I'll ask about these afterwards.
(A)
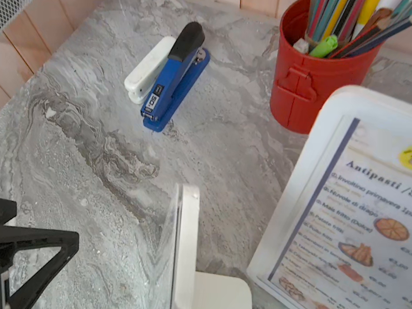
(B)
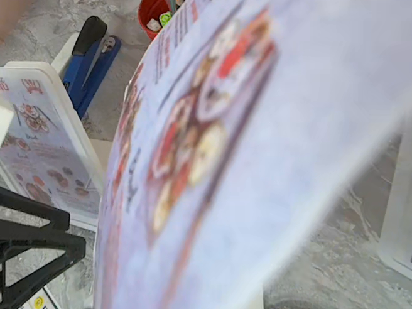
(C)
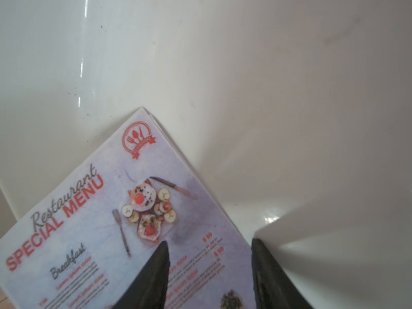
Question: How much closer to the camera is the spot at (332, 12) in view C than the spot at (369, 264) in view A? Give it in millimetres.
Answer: 172

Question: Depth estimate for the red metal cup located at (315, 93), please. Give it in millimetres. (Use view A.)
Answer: 345

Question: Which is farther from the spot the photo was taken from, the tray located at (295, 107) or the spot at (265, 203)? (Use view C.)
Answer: spot at (265, 203)

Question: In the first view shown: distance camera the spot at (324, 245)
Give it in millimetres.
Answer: 238

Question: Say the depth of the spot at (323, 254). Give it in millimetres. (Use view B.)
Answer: 418

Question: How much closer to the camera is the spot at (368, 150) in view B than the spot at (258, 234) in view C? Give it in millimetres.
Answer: 35

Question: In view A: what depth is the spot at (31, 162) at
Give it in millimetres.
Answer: 434

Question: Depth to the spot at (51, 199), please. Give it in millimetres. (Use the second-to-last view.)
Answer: 482

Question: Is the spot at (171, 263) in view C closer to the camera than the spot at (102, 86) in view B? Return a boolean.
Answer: True

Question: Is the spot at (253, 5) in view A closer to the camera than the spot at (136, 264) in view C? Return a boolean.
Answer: False

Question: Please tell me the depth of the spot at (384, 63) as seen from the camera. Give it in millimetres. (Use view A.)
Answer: 455

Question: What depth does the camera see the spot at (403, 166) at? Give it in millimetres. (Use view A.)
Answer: 177

